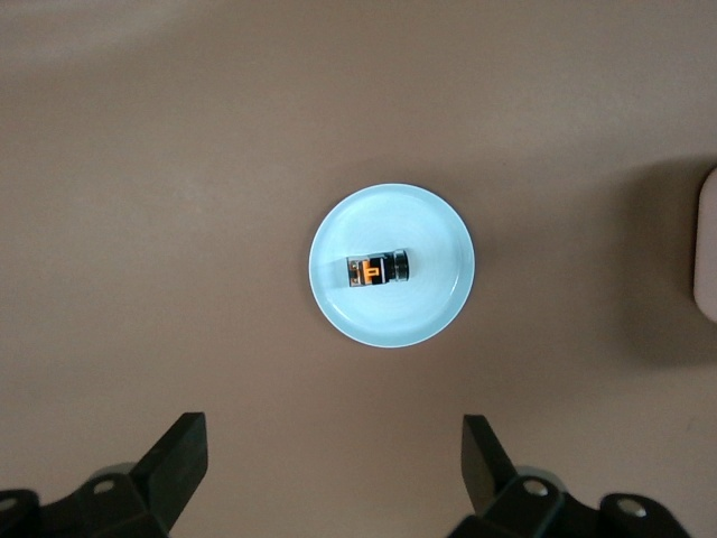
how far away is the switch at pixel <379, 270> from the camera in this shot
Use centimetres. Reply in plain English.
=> The distance between the lens and the switch at pixel <379, 270> is 46.4 centimetres.
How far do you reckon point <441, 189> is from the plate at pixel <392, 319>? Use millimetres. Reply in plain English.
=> Measured in 3D, the distance from point <441, 189> to the plate at pixel <392, 319> is 160 millimetres.
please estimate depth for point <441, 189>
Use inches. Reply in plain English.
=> Measured from the camera, point <441, 189> is 19.3 inches away.
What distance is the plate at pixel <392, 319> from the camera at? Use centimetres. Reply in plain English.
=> The plate at pixel <392, 319> has a depth from the camera of 51.0 centimetres.
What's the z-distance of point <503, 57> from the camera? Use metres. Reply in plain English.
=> Point <503, 57> sits 0.467 metres from the camera.
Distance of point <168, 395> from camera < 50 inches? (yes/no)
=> yes
